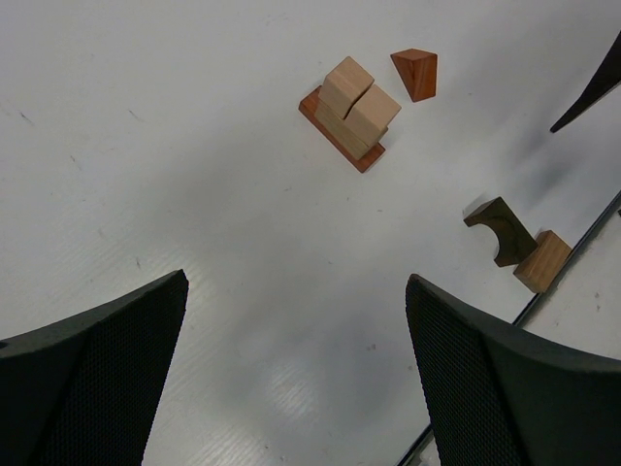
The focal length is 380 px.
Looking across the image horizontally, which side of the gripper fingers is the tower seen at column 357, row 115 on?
right
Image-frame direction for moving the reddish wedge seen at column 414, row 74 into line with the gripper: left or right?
left
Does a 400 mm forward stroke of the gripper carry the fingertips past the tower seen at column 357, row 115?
yes
